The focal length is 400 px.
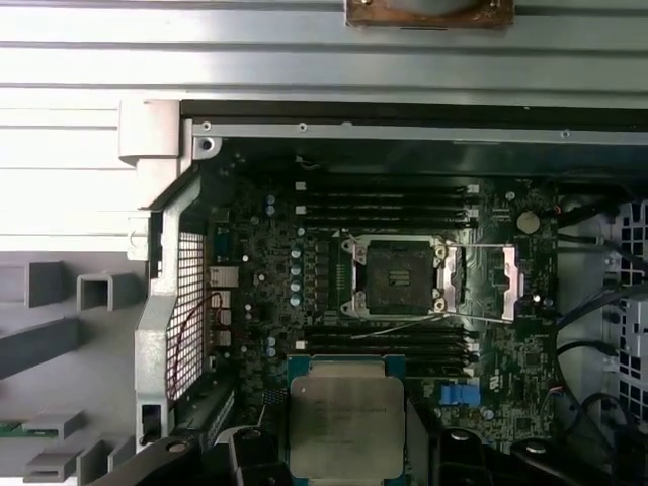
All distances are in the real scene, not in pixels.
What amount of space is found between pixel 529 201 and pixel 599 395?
191mm

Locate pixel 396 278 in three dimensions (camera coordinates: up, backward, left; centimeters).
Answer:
(-2.8, -35.5, -6.5)

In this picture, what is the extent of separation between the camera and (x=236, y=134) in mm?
207

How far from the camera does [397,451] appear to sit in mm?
149

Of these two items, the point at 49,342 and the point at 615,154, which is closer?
the point at 615,154

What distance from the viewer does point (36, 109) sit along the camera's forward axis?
376 millimetres

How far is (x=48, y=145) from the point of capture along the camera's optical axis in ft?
1.234

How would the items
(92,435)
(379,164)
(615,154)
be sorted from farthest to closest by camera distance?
(92,435)
(379,164)
(615,154)

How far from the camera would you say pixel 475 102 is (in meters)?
0.382

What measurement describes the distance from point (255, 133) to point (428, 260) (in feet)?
0.679

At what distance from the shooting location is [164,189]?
209mm

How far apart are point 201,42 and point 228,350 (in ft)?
0.947

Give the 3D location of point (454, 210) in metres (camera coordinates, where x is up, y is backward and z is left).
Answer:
(0.033, -0.354, -0.116)

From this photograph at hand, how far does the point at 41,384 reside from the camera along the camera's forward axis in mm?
368

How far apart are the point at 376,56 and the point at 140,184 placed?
0.271 meters

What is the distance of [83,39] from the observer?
37.8 centimetres

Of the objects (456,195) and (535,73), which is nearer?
(456,195)

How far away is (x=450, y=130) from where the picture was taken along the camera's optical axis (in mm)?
208

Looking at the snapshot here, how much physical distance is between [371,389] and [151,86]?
1.168ft

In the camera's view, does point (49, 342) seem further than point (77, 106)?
No

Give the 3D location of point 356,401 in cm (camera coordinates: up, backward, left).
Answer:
(-5.7, -14.9, -1.3)

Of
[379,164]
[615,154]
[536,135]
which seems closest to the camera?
[536,135]

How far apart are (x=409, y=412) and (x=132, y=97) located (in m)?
0.374
